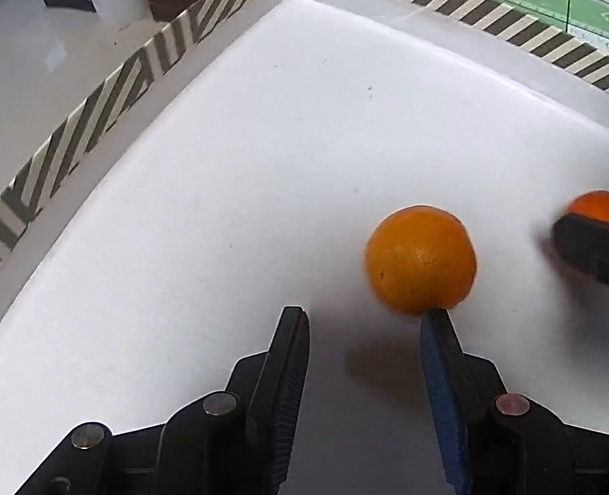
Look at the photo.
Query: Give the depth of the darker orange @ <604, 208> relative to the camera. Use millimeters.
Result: 129 mm
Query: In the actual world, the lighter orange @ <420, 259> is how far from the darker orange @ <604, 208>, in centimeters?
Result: 7.3 cm
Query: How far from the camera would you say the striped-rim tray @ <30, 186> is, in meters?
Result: 0.128 m
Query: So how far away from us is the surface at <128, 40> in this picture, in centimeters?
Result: 146.3 cm
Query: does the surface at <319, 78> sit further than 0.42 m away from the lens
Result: No
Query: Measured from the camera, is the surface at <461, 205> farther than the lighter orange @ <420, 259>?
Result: Yes
